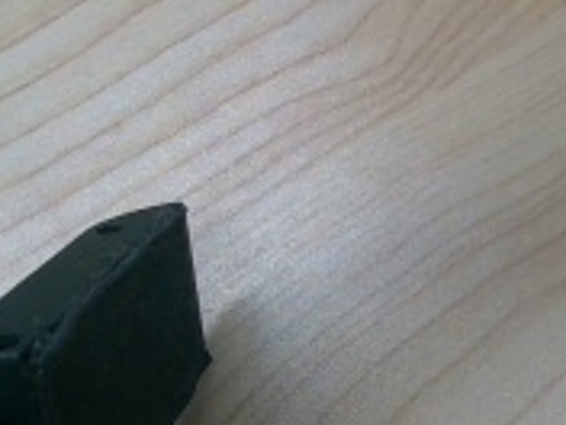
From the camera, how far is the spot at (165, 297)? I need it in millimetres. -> approx. 91 millimetres
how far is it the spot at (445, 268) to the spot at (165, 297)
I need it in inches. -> approx. 1.8 inches
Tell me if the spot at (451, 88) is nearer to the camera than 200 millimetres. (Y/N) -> Y
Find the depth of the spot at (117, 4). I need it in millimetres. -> approx. 144 millimetres
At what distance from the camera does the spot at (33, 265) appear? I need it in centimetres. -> approx. 12.2 centimetres
